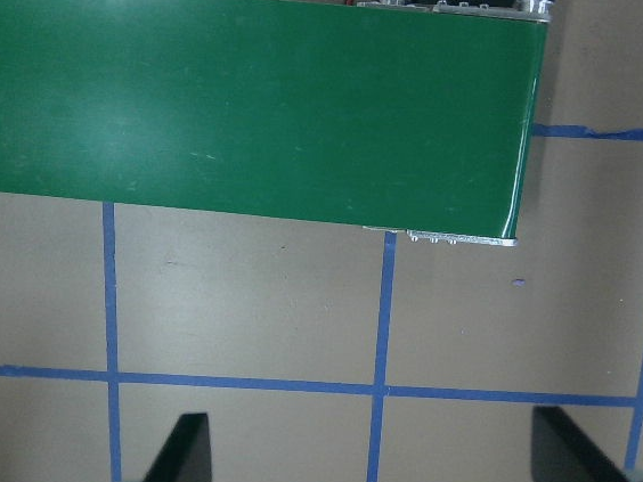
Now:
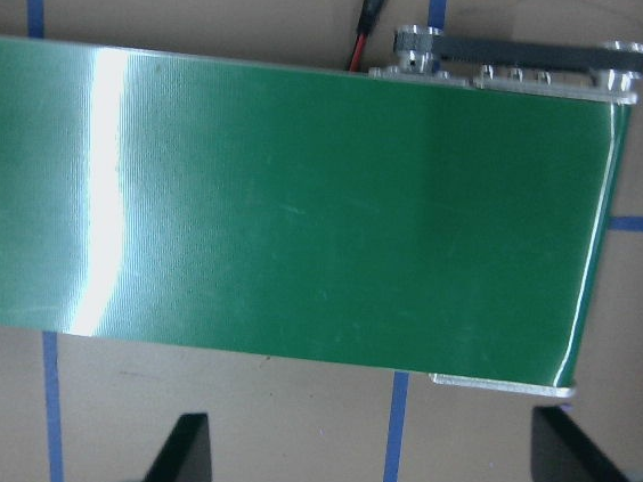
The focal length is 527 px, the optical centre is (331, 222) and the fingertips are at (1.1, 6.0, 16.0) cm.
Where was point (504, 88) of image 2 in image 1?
[453, 11]
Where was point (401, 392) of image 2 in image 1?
[389, 270]
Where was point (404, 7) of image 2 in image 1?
out of view
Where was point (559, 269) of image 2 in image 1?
[498, 146]
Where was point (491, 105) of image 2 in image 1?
[441, 23]
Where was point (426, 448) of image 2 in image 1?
[411, 318]
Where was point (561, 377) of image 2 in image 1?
[507, 231]
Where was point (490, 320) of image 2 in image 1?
[448, 186]
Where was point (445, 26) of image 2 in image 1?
out of view
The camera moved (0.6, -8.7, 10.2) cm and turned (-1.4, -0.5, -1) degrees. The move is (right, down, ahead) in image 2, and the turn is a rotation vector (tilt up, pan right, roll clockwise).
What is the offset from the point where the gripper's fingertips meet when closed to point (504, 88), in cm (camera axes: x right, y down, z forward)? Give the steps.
In image 1: (453, 11)
Lens distortion: small
Corrected for the turn = (453, 11) rotated by (1.4, 0.5, 1) degrees = (463, -2)
Shift in y = -2 - 88 = -90 px
Pixels from centre = -2 - 222 = -224 px
Depth = (focal length * move down - pixels from centre * move ahead) / shift = (527 * (-8.7) - (-224) * 10.2) / (-90) = (-4584.9 - (-2284.8)) / (-90) = -2300.1 / (-90) = 25.6 cm
Right of the camera = (x - centre x) * depth / focal length = (504 - 331) * 25.6 / 527 = 8.4 cm
Down from the camera = (y - centre y) * depth / focal length = (88 - 222) * 25.6 / 527 = -6.5 cm
Offset = (right, down, depth) - fingertips = (8.4, -6.5, 25.6) - (1.1, 6.0, 16.0) = (7.3, -12.5, 9.6) cm
Is that point where the fingertips would close? no
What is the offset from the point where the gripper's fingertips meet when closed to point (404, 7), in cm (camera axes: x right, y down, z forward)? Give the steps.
In image 1: out of view, so can't triangulate
Estimated depth ≈ 32.4 cm
Right of the camera = (x - centre x) * depth / focal length = (404 - 331) * 32.4 / 527 = 4.5 cm
Down from the camera = (y - centre y) * depth / focal length = (7 - 222) * 32.4 / 527 = -13.2 cm
Offset = (right, down, depth) - fingertips = (4.5, -13.2, 32.4) - (1.1, 6.0, 16.0) = (3.4, -19.2, 16.4) cm
Is that point where the fingertips would close? no
